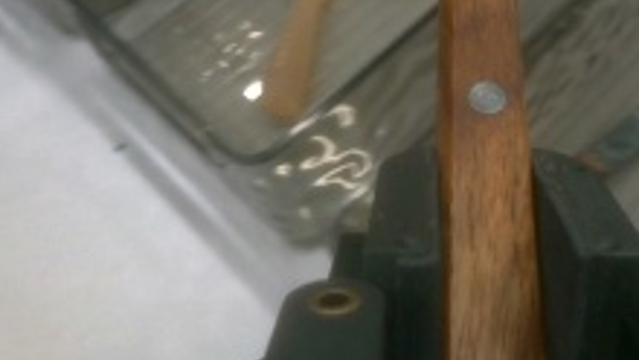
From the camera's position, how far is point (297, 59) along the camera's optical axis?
0.290 m

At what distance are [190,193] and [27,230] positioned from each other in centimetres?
6.8

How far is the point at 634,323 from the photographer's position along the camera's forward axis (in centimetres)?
6.5

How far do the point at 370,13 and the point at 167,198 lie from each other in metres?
0.127

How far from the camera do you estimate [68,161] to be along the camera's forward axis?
0.300m

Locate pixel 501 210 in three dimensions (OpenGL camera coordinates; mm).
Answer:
(23, -4, -78)

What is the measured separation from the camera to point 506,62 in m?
0.083

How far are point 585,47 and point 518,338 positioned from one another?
193 millimetres

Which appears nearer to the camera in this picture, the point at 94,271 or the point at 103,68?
the point at 94,271

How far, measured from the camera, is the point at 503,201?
3.05 inches

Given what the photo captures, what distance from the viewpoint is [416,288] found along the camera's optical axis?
0.070 metres

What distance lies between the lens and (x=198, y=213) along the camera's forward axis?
27.5 centimetres

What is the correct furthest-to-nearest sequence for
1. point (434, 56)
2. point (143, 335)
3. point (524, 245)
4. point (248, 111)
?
point (248, 111) → point (143, 335) → point (434, 56) → point (524, 245)

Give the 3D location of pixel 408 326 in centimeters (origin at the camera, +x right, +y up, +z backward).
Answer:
(1.0, -1.6, -7.0)

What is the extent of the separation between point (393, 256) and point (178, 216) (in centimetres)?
21.5

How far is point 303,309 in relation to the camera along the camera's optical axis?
0.067 m

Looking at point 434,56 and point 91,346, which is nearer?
point 434,56
